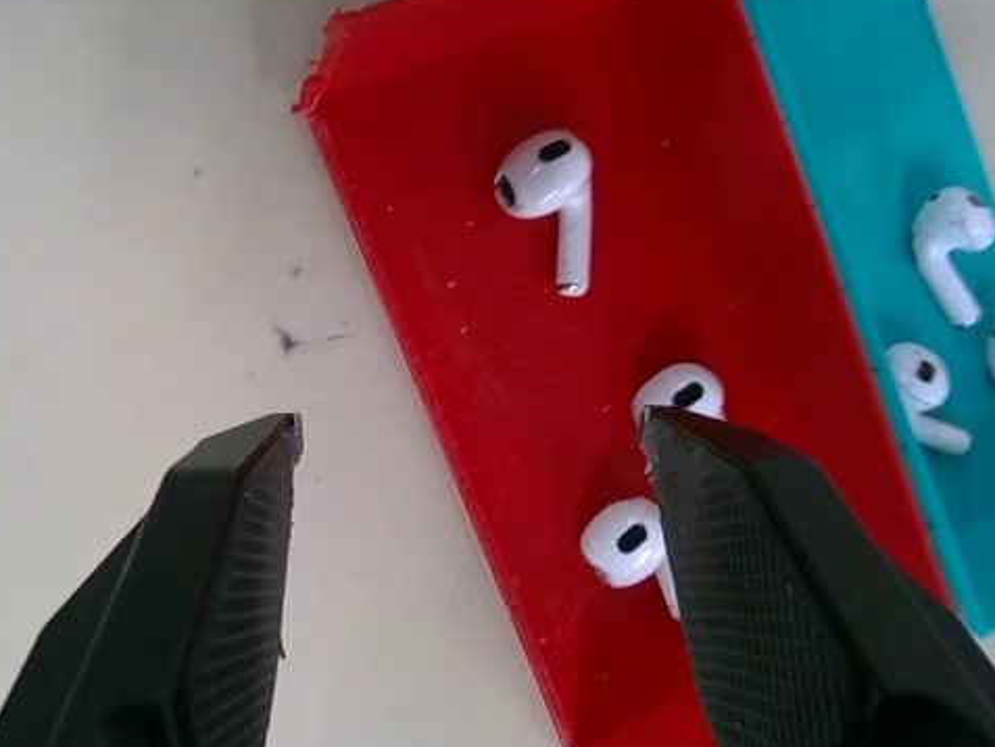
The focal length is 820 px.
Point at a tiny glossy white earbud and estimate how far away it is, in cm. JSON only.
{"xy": [918, 372], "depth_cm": 20.5}
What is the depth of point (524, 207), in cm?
17.8
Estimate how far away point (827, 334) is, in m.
0.17
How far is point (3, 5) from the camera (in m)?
0.17
